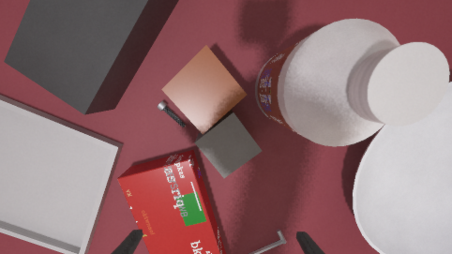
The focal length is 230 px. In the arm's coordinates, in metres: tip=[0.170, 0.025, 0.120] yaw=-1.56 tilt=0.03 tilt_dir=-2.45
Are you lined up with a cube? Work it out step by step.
Cube: pixel (227, 144)
Spot straight below the gripper: (217, 159)
Gap right in the image ≈ 0.008 m
Gap up in the image ≈ 0.026 m
Image right, in the arm's axes = (cos(yaw), sin(yaw)) = (cos(-1.56), sin(-1.56)) = (0.011, -1.000)
Image up, in the arm's axes = (-sin(yaw), cos(yaw)) = (1.000, 0.011)
Move = gap right * image right + gap up * image up = 0.008 * (0.011, -1.000) + 0.026 * (1.000, 0.011) = (0.026, -0.008) m
Target = tip + move = (0.170, 0.025) + (0.026, -0.008) = (0.196, 0.017) m
Length of the move = sqrt(0.026^2 + (-0.008)^2) = 0.027 m
Lined up (within 0.02 m)? 0.027 >= 0.02, so no
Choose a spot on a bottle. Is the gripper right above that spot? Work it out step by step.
Bottle: pixel (336, 86)
Spot straight below the gripper: (217, 159)
Gap right in the image ≈ 0.054 m
Gap up in the image ≈ 0.073 m
Image right, in the arm's axes = (cos(yaw), sin(yaw)) = (cos(-1.56), sin(-1.56)) = (0.011, -1.000)
Image up, in the arm's axes = (-sin(yaw), cos(yaw)) = (1.000, 0.011)
Move = gap right * image right + gap up * image up = 0.054 * (0.011, -1.000) + 0.073 * (1.000, 0.011) = (0.074, -0.053) m
Target = tip + move = (0.170, 0.025) + (0.074, -0.053) = (0.244, -0.028) m
Length of the move = sqrt(0.074^2 + (-0.053)^2) = 0.091 m
Lined up (within 0.02 m)? 0.091 >= 0.02, so no
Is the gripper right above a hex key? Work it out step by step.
Hex key: pixel (270, 246)
Spot straight below the gripper: (217, 159)
Gap right in the image ≈ 0.064 m
Gap up in the image ≈ -0.106 m
Image right, in the arm's axes = (cos(yaw), sin(yaw)) = (cos(-1.56), sin(-1.56)) = (0.011, -1.000)
Image up, in the arm's axes = (-sin(yaw), cos(yaw)) = (1.000, 0.011)
Move = gap right * image right + gap up * image up = 0.064 * (0.011, -1.000) + (-0.106) * (1.000, 0.011) = (-0.105, -0.065) m
Target = tip + move = (0.170, 0.025) + (-0.105, -0.065) = (0.065, -0.040) m
Length of the move = sqrt((-0.105)^2 + (-0.065)^2) = 0.123 m
Lined up (within 0.02 m)? 0.123 >= 0.02, so no
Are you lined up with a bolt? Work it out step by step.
Bolt: pixel (164, 108)
Spot straight below the gripper: (217, 159)
Gap right in the image ≈ -0.052 m
Gap up in the image ≈ 0.055 m
Image right, in the arm's axes = (cos(yaw), sin(yaw)) = (cos(-1.56), sin(-1.56)) = (0.011, -1.000)
Image up, in the arm's axes = (-sin(yaw), cos(yaw)) = (1.000, 0.011)
Move = gap right * image right + gap up * image up = -0.052 * (0.011, -1.000) + 0.055 * (1.000, 0.011) = (0.054, 0.053) m
Target = tip + move = (0.170, 0.025) + (0.054, 0.053) = (0.224, 0.078) m
Length of the move = sqrt(0.054^2 + 0.053^2) = 0.076 m
Lined up (within 0.02 m)? 0.076 >= 0.02, so no
